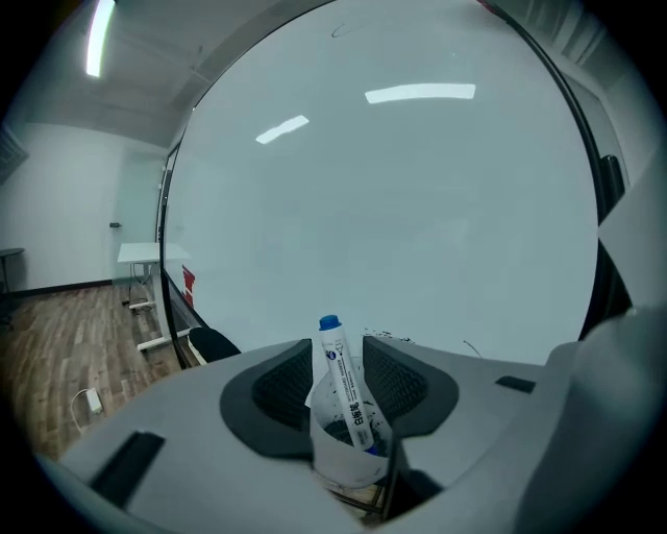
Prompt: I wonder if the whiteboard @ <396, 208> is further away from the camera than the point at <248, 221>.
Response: no

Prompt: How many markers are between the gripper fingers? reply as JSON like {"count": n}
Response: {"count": 1}

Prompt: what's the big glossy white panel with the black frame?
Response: a whiteboard

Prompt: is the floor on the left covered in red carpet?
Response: No, it's brown wood-look flooring.

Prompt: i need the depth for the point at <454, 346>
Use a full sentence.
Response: The point at <454, 346> lies at roughly 87mm from the camera.

